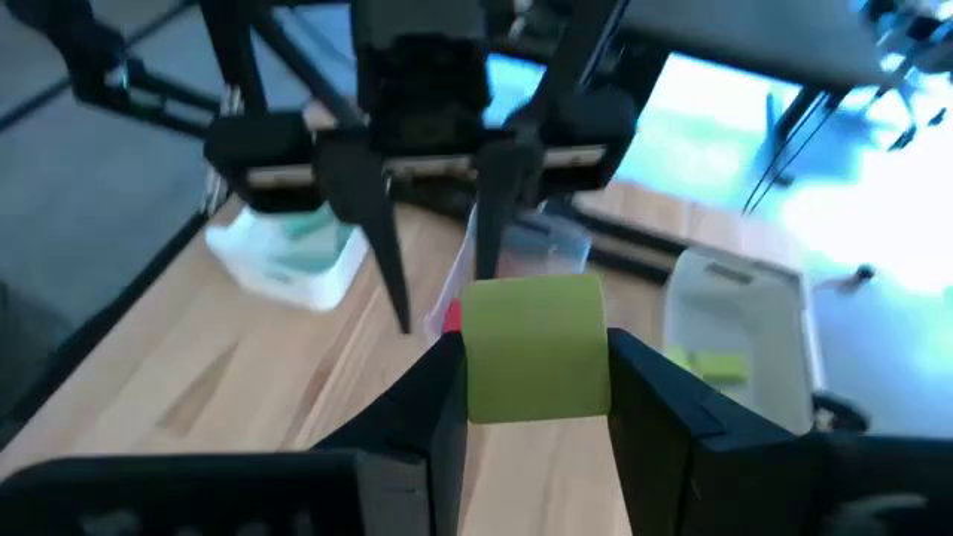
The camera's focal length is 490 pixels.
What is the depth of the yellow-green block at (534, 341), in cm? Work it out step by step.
True size ≈ 2.9 cm
Opposite edges: (530, 278), (540, 418)
Size in the image = sqrt((540 - 530)^2 + (418 - 278)^2) = 140 px
Distance = focal length * true size / size in the image = 490 * 2.9 / 140 = 10.2 cm
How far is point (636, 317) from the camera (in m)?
0.595
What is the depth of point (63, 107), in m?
1.776
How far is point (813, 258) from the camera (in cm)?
192.6
